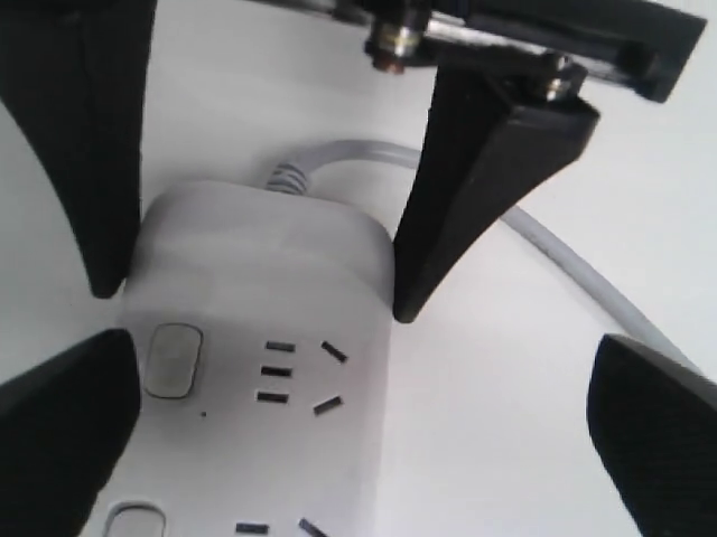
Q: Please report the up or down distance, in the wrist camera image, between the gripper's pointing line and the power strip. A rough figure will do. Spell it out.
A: Up by one centimetre
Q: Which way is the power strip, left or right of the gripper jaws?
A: Left
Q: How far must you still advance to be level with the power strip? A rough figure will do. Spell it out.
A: Four centimetres
